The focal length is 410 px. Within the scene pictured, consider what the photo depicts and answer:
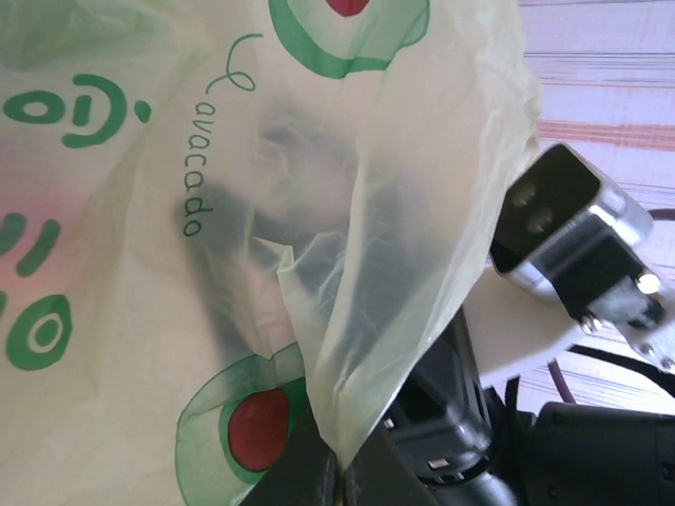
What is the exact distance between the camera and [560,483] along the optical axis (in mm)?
162

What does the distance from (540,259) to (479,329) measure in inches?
1.50

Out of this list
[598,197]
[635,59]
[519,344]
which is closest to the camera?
[598,197]

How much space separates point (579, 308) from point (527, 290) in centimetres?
1.6

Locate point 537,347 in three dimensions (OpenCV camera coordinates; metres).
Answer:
(0.068, 0.032, 0.135)

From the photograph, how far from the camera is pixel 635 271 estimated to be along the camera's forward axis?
114 millimetres

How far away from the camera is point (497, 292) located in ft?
0.490

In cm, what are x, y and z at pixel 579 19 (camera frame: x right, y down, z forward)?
(38.3, -35.9, 63.1)

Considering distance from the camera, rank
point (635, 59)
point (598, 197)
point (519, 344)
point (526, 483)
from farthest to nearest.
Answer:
point (635, 59), point (526, 483), point (519, 344), point (598, 197)

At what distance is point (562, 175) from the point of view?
0.429 feet

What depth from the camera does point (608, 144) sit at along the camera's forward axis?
2.119 feet

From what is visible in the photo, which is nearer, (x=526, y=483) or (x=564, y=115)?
(x=526, y=483)

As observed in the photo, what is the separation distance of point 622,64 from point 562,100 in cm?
9.0

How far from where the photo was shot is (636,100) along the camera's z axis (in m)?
0.623

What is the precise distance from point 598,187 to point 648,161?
2.186 feet

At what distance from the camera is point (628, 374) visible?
68.6cm

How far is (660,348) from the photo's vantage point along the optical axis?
0.118 metres

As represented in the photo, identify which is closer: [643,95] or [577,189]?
[577,189]

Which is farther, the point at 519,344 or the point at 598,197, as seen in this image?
the point at 519,344

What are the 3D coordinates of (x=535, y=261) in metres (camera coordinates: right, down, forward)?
(0.063, 0.004, 0.127)

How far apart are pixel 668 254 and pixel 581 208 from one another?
689mm

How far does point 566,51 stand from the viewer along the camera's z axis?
2.118ft

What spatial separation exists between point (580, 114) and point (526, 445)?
648 millimetres
